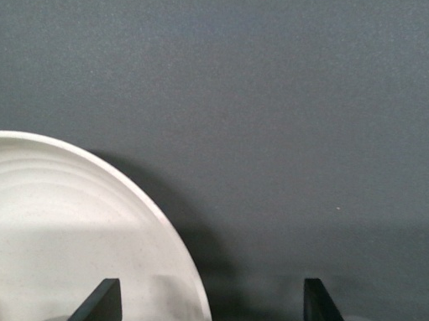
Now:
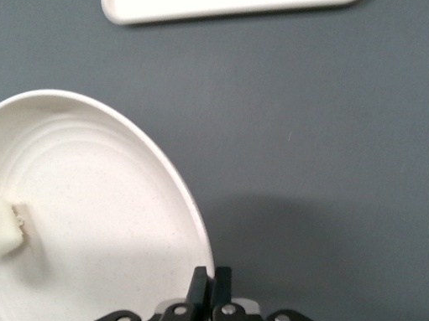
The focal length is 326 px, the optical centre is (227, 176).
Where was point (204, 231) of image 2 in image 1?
moved
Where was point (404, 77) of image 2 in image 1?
out of view
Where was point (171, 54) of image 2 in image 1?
out of view
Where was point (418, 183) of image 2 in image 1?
out of view
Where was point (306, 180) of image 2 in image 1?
[228, 13]
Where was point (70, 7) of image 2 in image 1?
out of view
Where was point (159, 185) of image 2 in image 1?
moved
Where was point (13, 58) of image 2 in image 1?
out of view
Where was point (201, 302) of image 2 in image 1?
on the gripper
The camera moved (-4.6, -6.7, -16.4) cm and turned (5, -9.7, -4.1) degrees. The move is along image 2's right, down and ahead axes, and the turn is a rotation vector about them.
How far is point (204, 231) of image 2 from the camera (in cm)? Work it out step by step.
Match in image 1: it moved, so can't triangulate
Depth by eye: about 14.1 cm
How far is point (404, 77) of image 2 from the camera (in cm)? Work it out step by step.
Match in image 1: out of view, so can't triangulate
Depth by eye: about 29.5 cm
